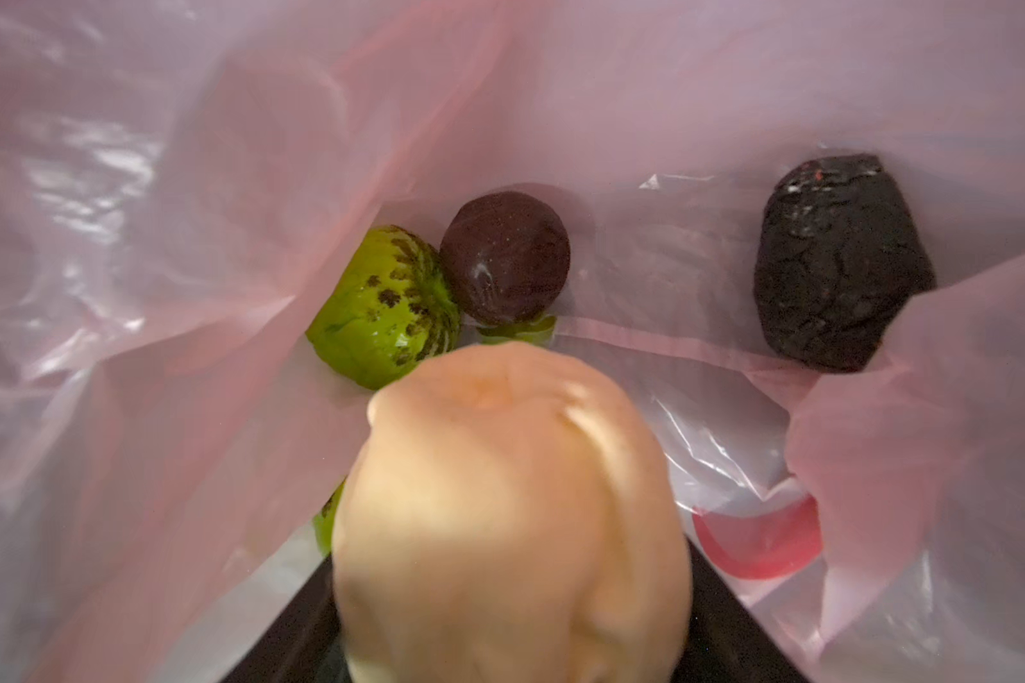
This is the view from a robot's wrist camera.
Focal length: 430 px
How far away from the viewer does the green fruit at <387, 322> sit? A rough figure will do.
18 centimeters.
Give me the width of the dark brown fruit at <507, 239>, please. A rough figure will do.
It's about 6 centimeters across.
Tell me how far into the scene the dark brown fruit at <507, 239> sits, measured from the camera. A rough figure will do.
Roughly 19 centimeters from the viewpoint.
